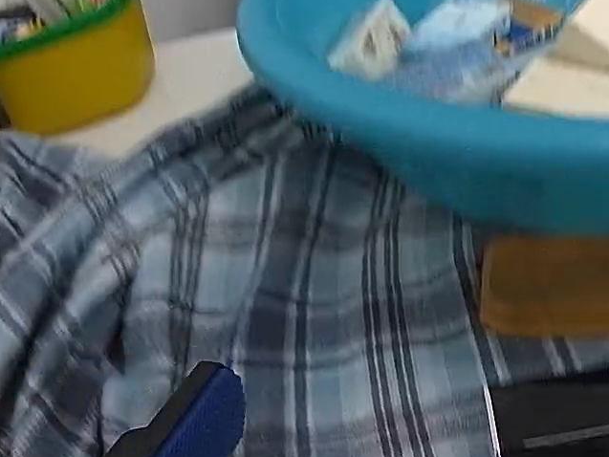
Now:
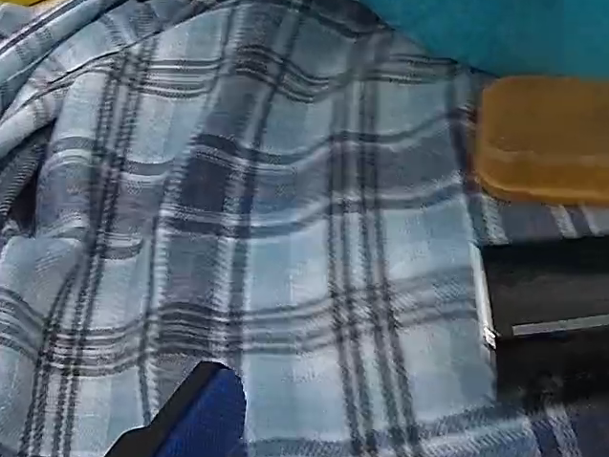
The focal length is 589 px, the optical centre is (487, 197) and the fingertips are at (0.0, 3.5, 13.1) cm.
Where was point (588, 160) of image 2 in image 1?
[568, 305]
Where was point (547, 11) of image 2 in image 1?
[531, 189]
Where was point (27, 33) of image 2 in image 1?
[96, 195]
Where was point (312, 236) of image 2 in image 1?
[356, 369]
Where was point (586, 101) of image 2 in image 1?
[566, 254]
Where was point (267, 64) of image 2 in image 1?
[305, 222]
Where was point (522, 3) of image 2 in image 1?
[511, 183]
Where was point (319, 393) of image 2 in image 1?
out of view
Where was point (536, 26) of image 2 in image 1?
[523, 196]
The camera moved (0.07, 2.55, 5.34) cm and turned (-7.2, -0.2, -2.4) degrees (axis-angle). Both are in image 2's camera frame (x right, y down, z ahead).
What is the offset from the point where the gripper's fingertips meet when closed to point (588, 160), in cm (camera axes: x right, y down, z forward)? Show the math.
Same point in image 1: (568, 305)
Lens distortion: small
Corrected for the turn = (568, 305) rotated by (7.2, 0.2, 2.4) degrees = (566, 233)
Disparity in y = 233 − 160 = 73 px
Pixels from centre = 233 − 197 = 36 px
Depth = (focal length × move down − pixels from centre × move ahead) / disparity = (589 × 2.55 − 36 × 5.34) / 73 = (1501.95 − 192.24) / 73 = 1309.71 / 73 = 17.9 cm
Right of the camera = (x − centre x) × depth / focal length = (588 − 487) × 17.9 / 589 = 3.1 cm
Down from the camera = (y − centre y) × depth / focal length = (160 − 197) × 17.9 / 589 = -1.1 cm
From the fingertips = (right, down, depth) − fingertips = (3.1, -1.1, 17.9) − (0.0, 3.5, 13.1) = (3.1, -4.6, 4.8) cm
Between the fingers? no
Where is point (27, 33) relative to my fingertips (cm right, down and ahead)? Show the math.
Same point in image 1: (96, 195)
Lens distortion: too large to triangulate
Depth by eye ≈ 17.1 cm
Right of the camera ≈ -18.0 cm
Down from the camera ≈ -6.4 cm
From the fingertips = (right, down, depth) − fingertips = (-18.0, -6.4, 17.1) − (0.0, 3.5, 13.1) = (-18.0, -9.9, 4.0) cm
Between the fingers? no
